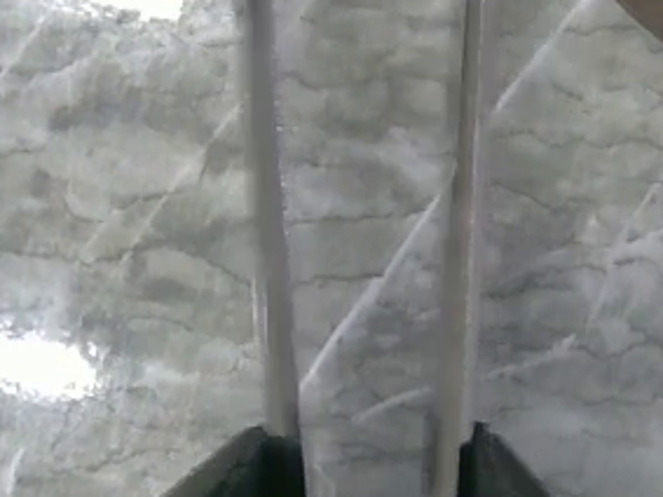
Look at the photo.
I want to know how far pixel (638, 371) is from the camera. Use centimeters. 18.1 centimeters
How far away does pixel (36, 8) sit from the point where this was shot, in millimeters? 169 millimeters
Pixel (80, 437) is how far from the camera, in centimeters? 17.7 centimeters
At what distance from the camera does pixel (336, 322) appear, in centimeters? 17.7 centimeters
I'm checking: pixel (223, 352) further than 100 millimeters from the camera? Yes
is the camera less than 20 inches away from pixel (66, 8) Yes
